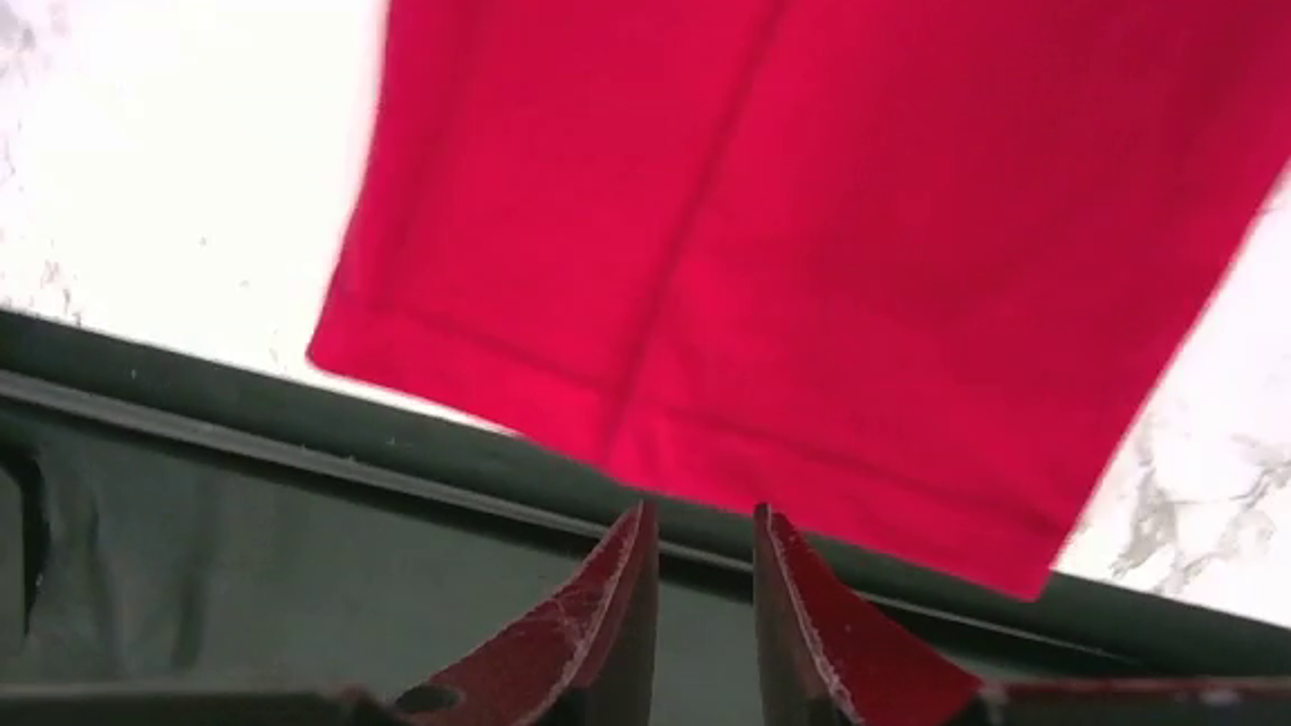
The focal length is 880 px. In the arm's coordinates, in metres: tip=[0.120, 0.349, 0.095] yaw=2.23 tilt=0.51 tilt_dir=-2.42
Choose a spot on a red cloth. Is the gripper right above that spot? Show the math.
Red cloth: pixel (819, 191)
Where the gripper would land: (716, 373)
Error right in the picture ≈ 0.025 m
Error up in the picture ≈ 0.047 m
Picture right, in the arm's axes = (cos(yaw), sin(yaw)) = (cos(2.23), sin(2.23)) = (-0.612, 0.790)
Picture up, in the arm's axes = (-sin(yaw), cos(yaw)) = (-0.790, -0.612)
Move = error right × picture right + error up × picture up = 0.025 × (-0.612, 0.790) + 0.047 × (-0.790, -0.612) = (-0.052, -0.009) m
New position = tip + move = (0.120, 0.349) + (-0.052, -0.009) = (0.068, 0.340) m
Distance to move = √((-0.052)² + (-0.009)²) = 0.053 m
Lined up (within 0.02 m)? 0.053 ≥ 0.02, so no
